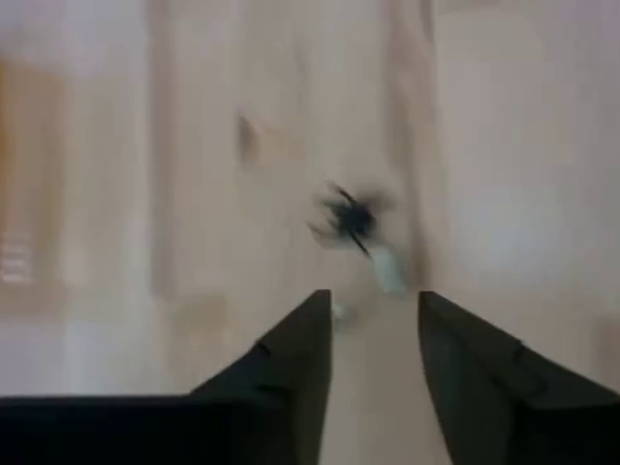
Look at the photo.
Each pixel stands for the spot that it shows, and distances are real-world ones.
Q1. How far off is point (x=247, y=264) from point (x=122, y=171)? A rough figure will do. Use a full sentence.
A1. The straight-line distance between point (x=122, y=171) and point (x=247, y=264) is 3 in.

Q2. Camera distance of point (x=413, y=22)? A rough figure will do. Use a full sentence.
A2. The estimated depth of point (x=413, y=22) from the camera is 7 in.

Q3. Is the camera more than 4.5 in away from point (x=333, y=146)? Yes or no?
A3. yes

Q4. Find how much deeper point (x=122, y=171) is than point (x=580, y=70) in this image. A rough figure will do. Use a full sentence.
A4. Point (x=122, y=171) is farther from the camera than point (x=580, y=70) by 2 in.

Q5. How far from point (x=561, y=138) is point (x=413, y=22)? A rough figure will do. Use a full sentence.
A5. The 3D distance between point (x=413, y=22) and point (x=561, y=138) comes to 3 in.

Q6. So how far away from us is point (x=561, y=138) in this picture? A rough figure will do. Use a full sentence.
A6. From the viewpoint of this photo, point (x=561, y=138) is 6 in away.

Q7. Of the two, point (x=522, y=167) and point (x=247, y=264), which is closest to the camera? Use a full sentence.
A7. Measured from the camera, the closer of point (x=522, y=167) and point (x=247, y=264) is point (x=522, y=167).

